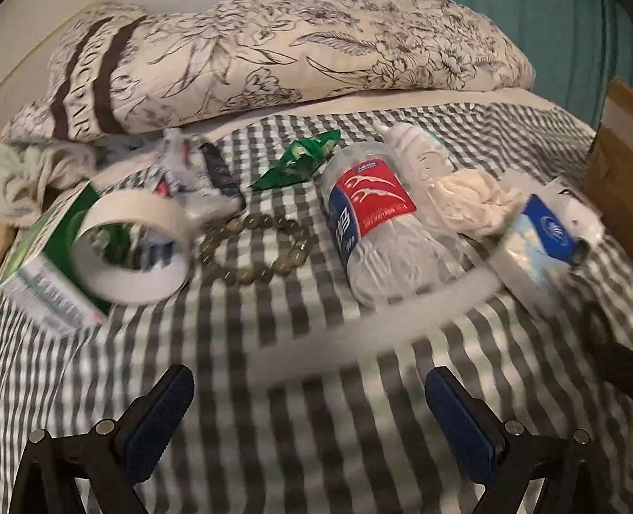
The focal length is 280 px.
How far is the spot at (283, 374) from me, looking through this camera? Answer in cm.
13.0 centimeters
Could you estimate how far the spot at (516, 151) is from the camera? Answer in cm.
25.1 centimeters
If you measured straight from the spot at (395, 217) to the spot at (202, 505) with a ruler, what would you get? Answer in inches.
6.3 inches
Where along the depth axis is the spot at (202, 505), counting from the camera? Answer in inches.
3.3 inches
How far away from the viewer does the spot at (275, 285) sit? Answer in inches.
6.6 inches
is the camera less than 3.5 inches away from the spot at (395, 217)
no
